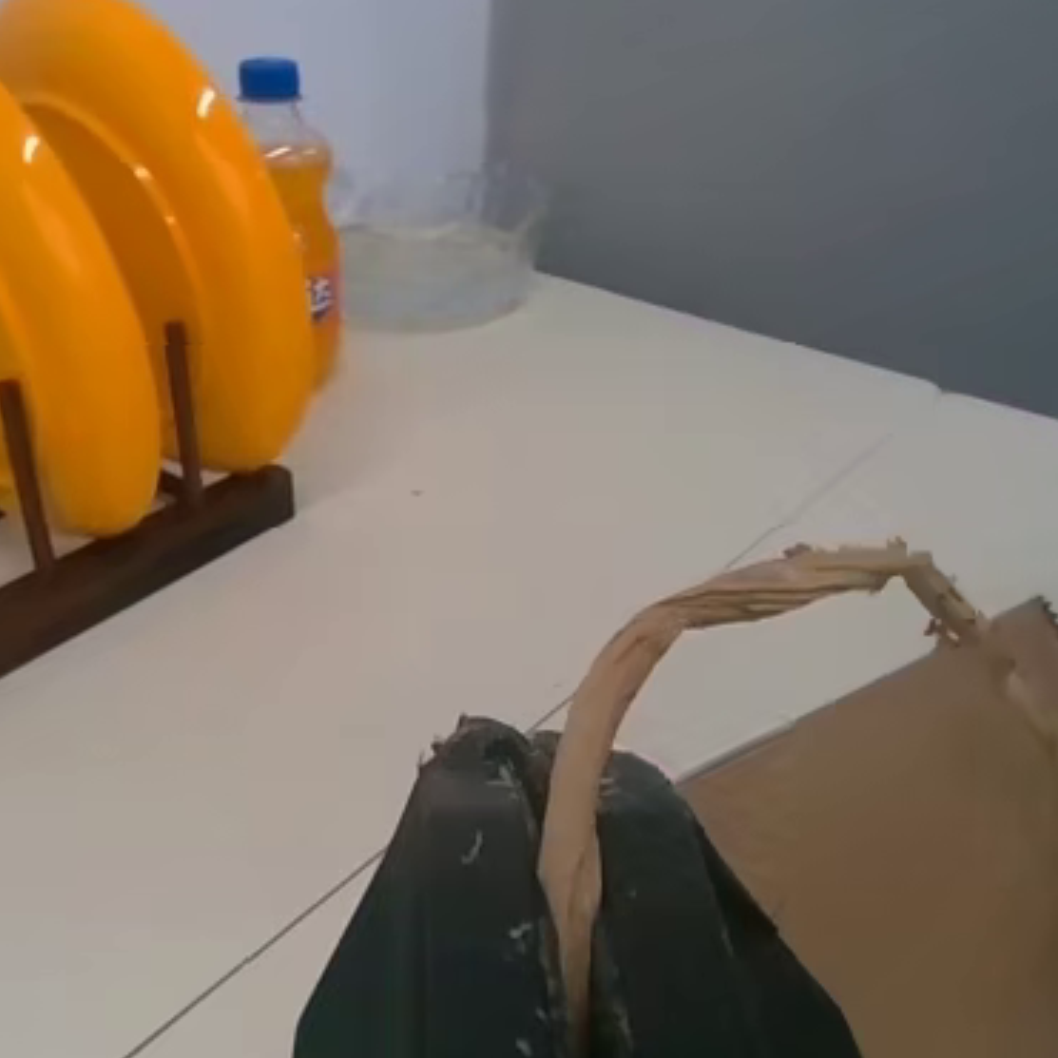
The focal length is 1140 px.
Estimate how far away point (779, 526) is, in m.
0.49
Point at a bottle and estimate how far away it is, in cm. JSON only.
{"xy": [300, 163], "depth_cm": 53.7}
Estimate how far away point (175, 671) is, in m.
0.41
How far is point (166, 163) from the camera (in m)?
0.36
